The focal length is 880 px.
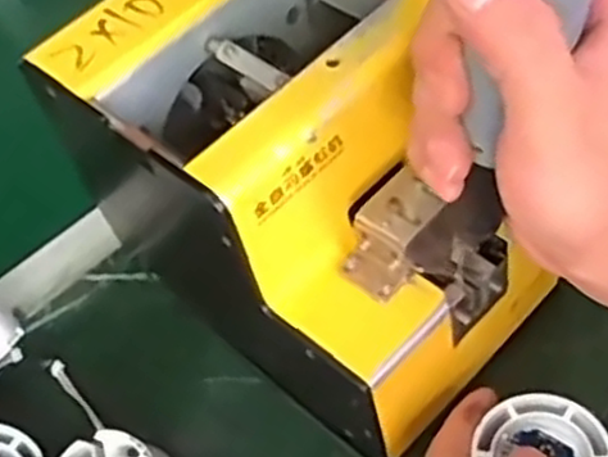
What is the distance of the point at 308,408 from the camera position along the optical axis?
1.316 ft

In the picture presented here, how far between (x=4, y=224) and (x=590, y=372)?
982 millimetres

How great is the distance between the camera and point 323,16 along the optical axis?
0.406m

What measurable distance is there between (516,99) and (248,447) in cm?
22.7

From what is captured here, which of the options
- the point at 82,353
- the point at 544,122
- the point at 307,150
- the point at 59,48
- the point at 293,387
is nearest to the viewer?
the point at 544,122

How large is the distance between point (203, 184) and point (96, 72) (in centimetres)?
8.0

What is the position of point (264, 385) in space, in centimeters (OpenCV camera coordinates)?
(-1.8, 7.4, 41.4)

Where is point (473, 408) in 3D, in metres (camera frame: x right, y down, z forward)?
(0.068, 0.073, 0.348)

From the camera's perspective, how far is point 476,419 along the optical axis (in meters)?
0.344

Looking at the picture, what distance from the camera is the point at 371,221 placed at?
337 millimetres

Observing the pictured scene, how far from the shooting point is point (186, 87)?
0.389 metres

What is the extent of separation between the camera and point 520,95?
0.232 metres

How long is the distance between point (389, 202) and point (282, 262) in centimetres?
4.7

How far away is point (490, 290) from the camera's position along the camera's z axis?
354 mm

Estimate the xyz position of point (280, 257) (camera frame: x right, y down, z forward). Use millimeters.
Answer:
(-9, 11, 329)

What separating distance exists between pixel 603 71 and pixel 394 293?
4.96 inches

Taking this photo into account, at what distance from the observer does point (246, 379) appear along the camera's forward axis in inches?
16.50

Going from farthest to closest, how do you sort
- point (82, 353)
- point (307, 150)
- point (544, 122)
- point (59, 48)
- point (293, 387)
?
point (82, 353), point (293, 387), point (59, 48), point (307, 150), point (544, 122)

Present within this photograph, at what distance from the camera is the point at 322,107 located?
0.317m

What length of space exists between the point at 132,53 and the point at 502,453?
0.212m

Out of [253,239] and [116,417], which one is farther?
[116,417]

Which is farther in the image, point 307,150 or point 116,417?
point 116,417

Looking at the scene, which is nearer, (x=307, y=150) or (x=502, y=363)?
(x=307, y=150)
